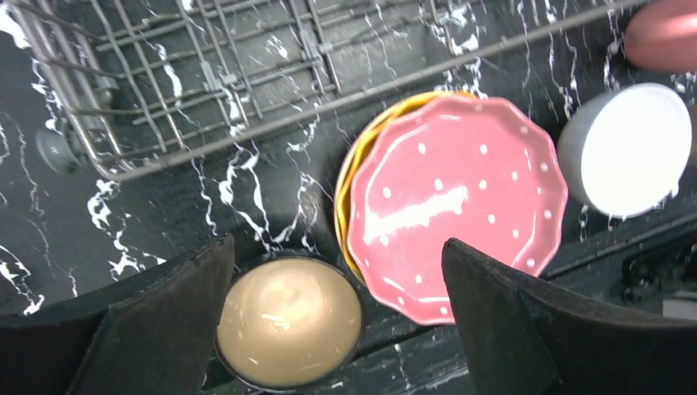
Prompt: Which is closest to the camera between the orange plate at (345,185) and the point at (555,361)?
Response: point at (555,361)

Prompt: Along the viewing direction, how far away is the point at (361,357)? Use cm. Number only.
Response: 39.0

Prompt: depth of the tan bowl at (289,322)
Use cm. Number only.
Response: 34.0

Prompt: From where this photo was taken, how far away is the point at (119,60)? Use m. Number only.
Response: 0.277

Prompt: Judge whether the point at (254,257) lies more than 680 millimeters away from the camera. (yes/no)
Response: no

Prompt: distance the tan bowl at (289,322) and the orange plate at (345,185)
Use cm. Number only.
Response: 15.1

